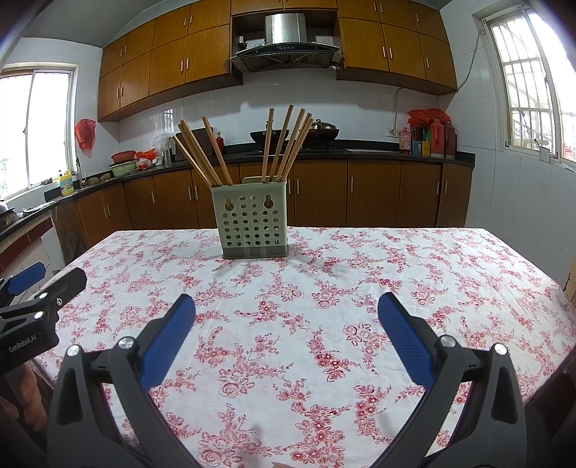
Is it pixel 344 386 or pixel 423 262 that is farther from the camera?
pixel 423 262

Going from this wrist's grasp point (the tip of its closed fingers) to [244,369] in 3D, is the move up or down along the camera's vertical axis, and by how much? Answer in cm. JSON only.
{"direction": "down", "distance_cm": 9.9}

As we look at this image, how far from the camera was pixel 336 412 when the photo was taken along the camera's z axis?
14.3cm

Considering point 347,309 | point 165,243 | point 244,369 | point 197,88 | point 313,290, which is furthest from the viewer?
point 197,88

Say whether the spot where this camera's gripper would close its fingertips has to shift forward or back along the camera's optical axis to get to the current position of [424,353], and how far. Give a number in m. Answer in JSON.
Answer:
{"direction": "back", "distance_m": 0.067}

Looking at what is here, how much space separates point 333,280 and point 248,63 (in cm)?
186.2

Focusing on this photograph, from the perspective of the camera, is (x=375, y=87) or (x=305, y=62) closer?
(x=305, y=62)

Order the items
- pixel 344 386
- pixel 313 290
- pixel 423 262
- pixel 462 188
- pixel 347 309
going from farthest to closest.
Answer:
1. pixel 462 188
2. pixel 423 262
3. pixel 313 290
4. pixel 347 309
5. pixel 344 386

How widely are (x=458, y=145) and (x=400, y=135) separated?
58.2 centimetres

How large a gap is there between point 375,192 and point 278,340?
1447 millimetres

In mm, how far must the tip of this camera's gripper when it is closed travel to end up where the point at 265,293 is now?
187

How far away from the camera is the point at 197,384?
6.64 inches

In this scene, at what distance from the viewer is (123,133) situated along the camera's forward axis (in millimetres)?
1859

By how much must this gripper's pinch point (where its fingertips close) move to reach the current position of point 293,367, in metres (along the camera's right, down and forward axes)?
(0.006, 0.097, 0.064)

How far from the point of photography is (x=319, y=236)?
19.20 inches

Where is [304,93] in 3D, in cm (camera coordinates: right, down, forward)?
(15.6, -126.7, 169.3)

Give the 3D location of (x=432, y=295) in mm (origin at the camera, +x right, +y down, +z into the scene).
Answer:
(217, 91, 271)

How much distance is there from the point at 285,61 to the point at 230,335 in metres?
1.944

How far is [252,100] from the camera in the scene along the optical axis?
173.8 centimetres

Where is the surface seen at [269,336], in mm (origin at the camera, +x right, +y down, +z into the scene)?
(-20, 117, 234)

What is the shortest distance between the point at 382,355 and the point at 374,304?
8.6 cm

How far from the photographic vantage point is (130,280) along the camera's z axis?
33.0 centimetres

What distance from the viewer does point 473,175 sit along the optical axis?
1.307 metres

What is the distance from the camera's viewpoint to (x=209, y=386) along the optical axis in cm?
16.8

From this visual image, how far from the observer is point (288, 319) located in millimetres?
259

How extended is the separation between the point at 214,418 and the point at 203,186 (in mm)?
1560

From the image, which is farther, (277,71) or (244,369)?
(277,71)
